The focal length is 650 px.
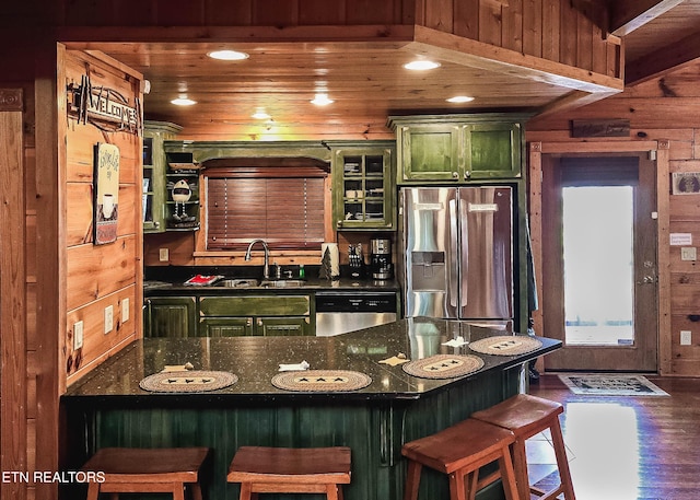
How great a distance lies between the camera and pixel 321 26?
2.56 metres

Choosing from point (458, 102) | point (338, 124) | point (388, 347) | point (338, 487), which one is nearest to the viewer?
point (338, 487)

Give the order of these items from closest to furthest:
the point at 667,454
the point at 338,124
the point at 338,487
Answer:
the point at 338,487, the point at 667,454, the point at 338,124

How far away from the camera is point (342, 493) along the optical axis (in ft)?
8.03

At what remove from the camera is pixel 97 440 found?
2568mm

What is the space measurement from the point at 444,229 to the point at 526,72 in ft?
6.28

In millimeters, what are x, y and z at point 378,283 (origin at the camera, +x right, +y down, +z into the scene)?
(242, 283, 5395)

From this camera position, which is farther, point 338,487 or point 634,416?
point 634,416

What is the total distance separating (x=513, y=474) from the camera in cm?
263

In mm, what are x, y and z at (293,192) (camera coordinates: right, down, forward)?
(-514, -529, 5898)

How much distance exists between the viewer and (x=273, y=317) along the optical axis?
519cm

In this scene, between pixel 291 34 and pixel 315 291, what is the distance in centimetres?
288

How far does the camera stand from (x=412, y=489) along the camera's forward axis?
2508 mm

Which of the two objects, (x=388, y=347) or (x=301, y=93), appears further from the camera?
(x=301, y=93)

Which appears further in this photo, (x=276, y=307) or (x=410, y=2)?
(x=276, y=307)

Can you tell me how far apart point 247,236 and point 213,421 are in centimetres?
347

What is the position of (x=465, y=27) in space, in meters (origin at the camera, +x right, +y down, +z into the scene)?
(0.51, -0.98, 2.85)

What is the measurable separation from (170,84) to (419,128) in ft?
6.55

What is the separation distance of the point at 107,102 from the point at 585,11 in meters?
2.48

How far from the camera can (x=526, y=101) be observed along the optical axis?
4.64 m

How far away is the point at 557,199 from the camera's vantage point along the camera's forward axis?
602 centimetres

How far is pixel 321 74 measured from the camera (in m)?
3.77

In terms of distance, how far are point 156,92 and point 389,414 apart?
2841mm
